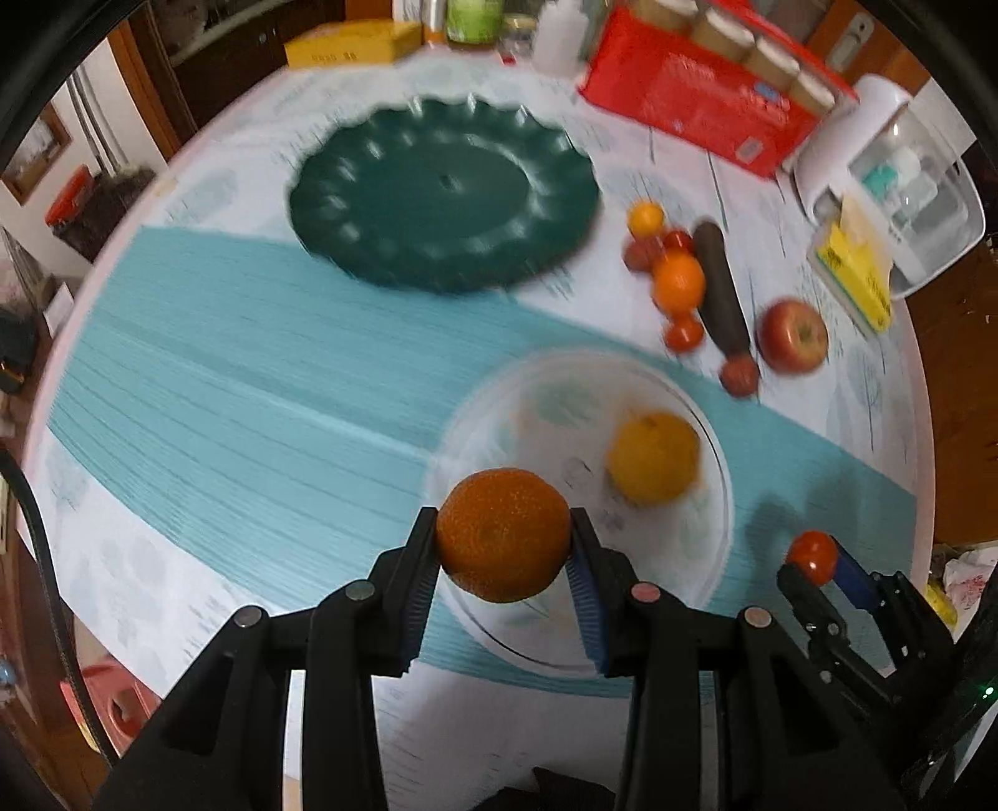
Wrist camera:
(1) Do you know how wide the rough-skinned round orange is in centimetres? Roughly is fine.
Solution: 4cm.
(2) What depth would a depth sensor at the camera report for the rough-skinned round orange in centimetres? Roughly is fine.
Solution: 10cm.
